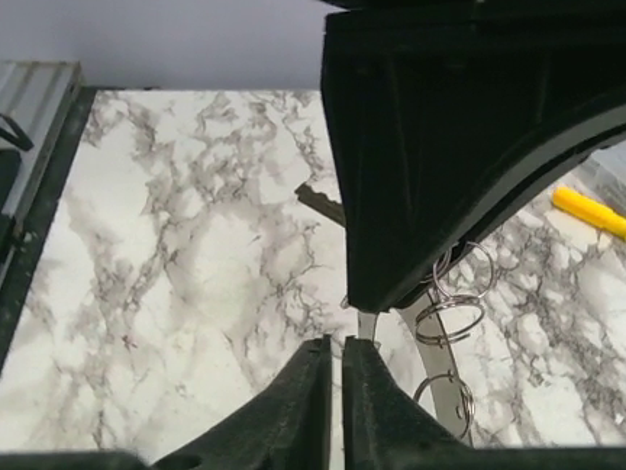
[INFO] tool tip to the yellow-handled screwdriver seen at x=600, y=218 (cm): 43.9
